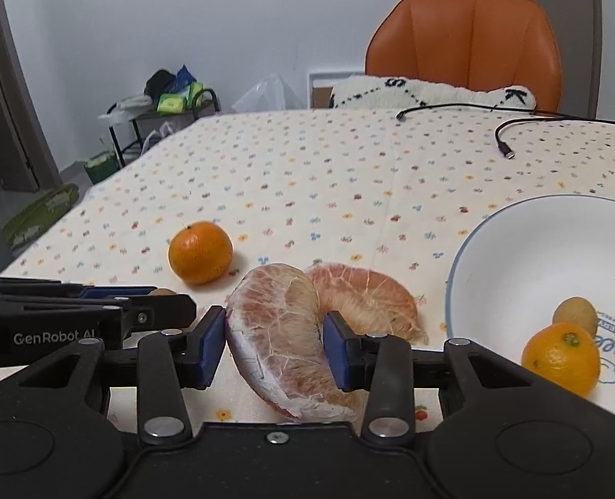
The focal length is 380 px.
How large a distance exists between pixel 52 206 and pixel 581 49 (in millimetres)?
3083

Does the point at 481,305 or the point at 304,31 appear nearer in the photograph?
the point at 481,305

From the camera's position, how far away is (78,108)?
2.141 meters

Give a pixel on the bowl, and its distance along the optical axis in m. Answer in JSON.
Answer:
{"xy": [523, 255], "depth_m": 0.202}

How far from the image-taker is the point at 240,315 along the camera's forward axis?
131 millimetres

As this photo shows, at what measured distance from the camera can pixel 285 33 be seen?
1567mm

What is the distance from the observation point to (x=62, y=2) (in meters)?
1.659

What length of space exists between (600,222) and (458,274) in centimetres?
12.8

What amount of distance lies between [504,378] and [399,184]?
0.263 metres

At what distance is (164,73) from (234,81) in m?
0.376

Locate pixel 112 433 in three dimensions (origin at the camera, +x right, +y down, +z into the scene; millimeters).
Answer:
(-31, 30, 51)

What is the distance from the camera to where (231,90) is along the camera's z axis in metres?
1.819

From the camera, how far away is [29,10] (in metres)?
1.716

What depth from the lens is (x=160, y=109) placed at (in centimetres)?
170.4

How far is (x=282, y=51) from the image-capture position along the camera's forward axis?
162.8cm

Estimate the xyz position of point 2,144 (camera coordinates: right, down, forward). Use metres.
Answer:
(-2.345, -0.784, 2.185)

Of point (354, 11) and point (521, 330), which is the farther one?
point (354, 11)
